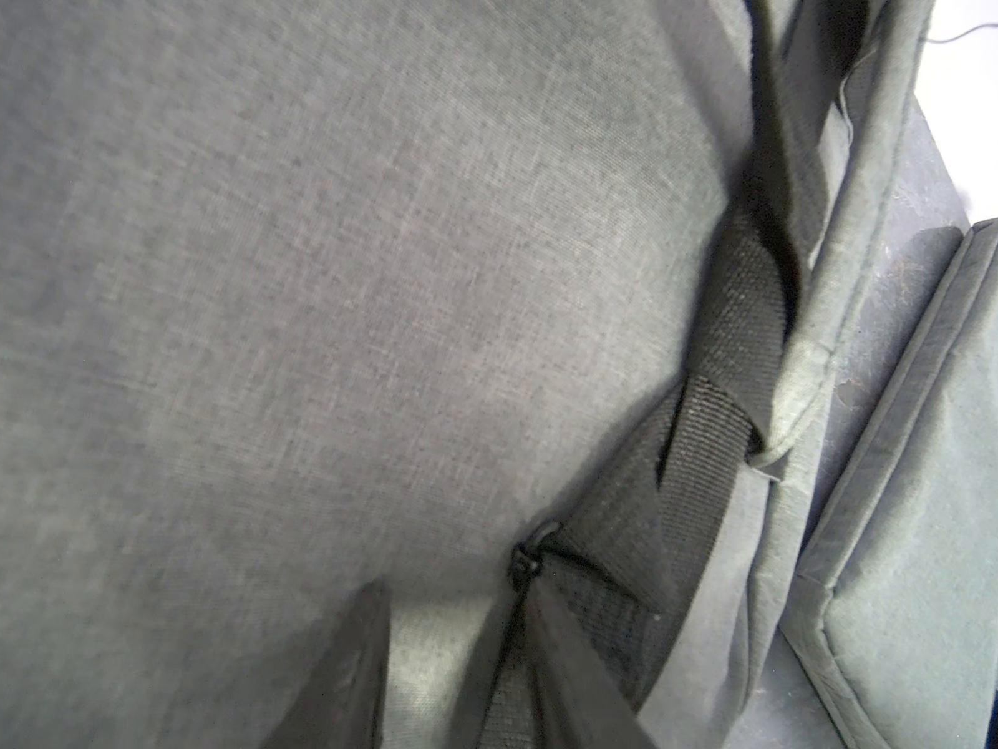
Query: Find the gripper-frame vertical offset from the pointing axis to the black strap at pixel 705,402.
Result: 0.027 metres up
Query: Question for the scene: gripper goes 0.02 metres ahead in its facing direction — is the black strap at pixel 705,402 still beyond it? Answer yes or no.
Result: Yes
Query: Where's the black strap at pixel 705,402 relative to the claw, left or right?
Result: Right
